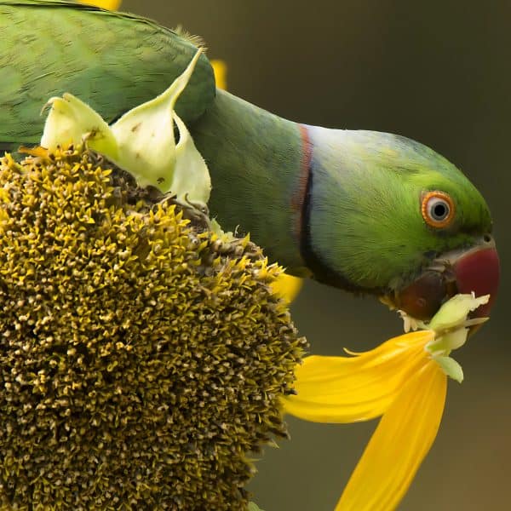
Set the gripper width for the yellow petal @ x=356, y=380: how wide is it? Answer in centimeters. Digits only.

1.4

